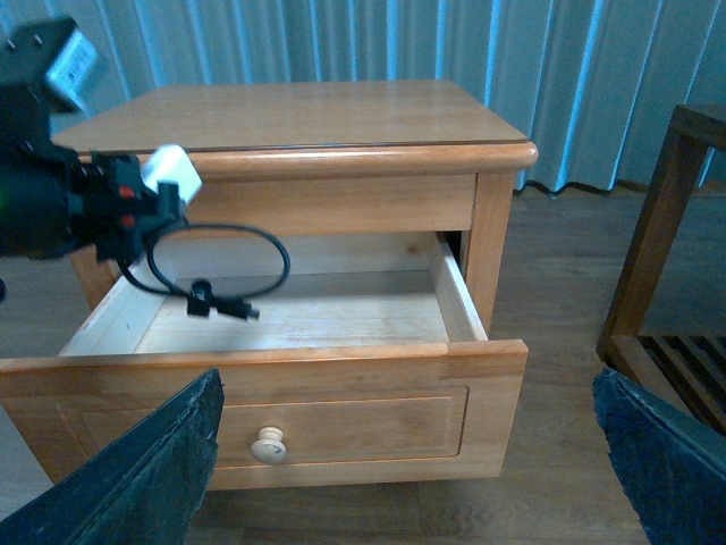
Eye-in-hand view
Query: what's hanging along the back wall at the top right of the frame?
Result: blue curtain
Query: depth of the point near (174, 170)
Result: About 28.8 cm.
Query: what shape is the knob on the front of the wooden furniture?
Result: The knob is round.
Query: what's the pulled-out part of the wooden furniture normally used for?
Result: It's normally used for storing things.
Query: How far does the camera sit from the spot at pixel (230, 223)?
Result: About 44.4 cm.
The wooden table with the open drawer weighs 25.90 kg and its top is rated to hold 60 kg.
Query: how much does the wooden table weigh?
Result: The wooden table weighs 25.90 kg.
